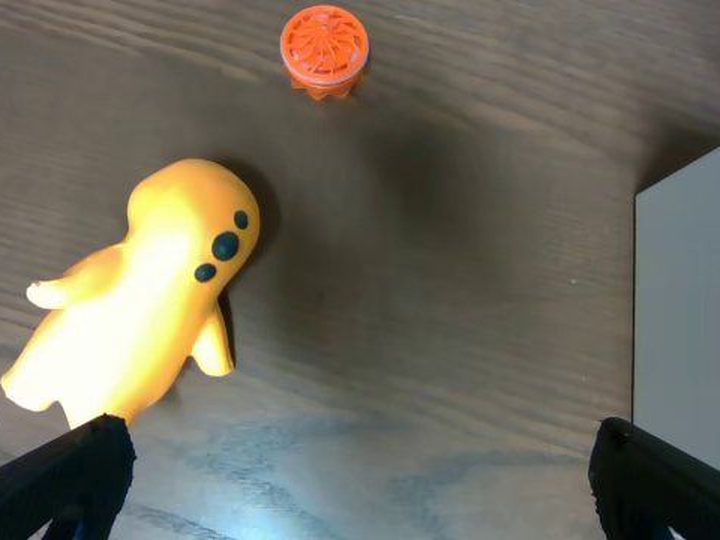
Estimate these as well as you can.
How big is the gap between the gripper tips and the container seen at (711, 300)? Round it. My estimate: 21 cm.
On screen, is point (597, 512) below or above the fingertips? In the image, point (597, 512) is below the fingertips.
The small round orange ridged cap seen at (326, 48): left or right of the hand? Left!
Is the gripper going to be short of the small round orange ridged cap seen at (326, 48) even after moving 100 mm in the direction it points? Yes.
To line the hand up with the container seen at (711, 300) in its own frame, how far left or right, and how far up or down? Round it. Move 16 cm right and 4 cm down.
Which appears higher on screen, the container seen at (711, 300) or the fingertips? The container seen at (711, 300) is higher in the shot.
